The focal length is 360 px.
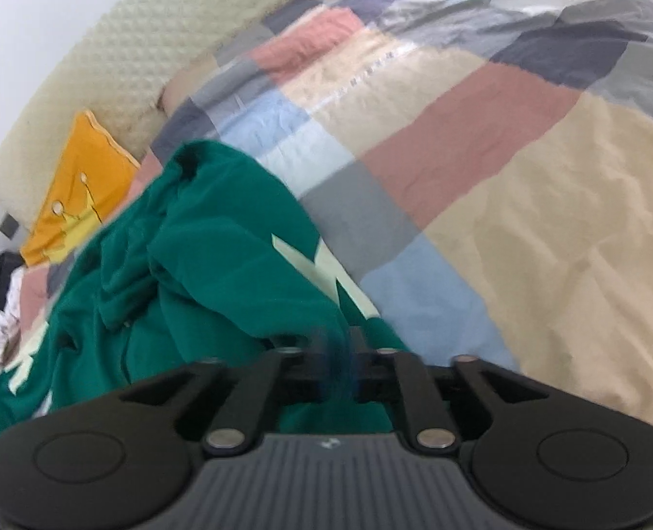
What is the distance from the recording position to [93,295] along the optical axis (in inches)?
21.90

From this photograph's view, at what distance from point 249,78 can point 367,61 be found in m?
0.29

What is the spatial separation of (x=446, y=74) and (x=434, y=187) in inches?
9.16

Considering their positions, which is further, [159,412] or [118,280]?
[118,280]

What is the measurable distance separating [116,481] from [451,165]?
34.4cm

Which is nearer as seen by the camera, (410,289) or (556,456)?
(556,456)

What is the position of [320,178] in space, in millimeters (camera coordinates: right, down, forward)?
(-8, -107, 436)

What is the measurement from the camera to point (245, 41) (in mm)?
864

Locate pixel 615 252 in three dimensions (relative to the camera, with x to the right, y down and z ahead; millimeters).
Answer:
(184, -6, 174)

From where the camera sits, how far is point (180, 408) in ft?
0.21

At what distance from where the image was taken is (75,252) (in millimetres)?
883

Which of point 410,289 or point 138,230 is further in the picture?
point 138,230

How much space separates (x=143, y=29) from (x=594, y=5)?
46.61 inches

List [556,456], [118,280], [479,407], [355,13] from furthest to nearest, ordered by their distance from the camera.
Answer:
[355,13] → [118,280] → [479,407] → [556,456]

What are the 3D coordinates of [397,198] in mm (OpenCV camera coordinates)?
(68, -63, 336)

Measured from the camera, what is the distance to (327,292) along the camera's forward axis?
0.30 m

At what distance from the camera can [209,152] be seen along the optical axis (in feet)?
1.76

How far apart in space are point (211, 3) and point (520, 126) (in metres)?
1.04

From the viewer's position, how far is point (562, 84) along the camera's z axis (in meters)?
0.29

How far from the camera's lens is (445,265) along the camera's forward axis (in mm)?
260

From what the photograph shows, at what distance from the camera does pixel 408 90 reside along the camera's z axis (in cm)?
45.7

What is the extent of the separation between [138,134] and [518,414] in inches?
50.15

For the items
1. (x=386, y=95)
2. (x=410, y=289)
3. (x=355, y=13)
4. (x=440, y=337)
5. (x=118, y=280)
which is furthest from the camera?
(x=355, y=13)
